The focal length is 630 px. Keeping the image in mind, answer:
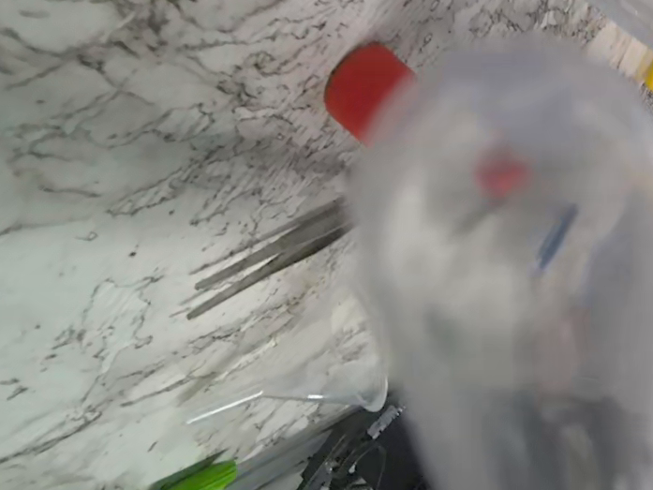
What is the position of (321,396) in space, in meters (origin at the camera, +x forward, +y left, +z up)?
(0.476, -0.003, -0.095)

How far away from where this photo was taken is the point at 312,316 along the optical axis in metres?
0.346

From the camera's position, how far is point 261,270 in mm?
274

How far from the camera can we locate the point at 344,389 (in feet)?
1.655

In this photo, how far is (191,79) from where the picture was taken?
178mm

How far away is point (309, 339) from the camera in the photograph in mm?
367

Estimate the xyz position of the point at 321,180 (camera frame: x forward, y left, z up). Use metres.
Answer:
(0.263, 0.000, 0.024)

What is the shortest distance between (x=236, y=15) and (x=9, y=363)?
10.6 cm

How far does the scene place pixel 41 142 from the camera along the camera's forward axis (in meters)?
0.164

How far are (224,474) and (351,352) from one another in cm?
10.4

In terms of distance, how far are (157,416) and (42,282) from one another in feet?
0.389

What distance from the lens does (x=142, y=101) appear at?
6.84 inches

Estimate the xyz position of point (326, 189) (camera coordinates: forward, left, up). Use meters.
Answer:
(0.273, -0.002, 0.021)

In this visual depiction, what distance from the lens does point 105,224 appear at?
0.197 m

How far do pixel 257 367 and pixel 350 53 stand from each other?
6.99 inches

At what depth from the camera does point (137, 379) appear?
0.879ft
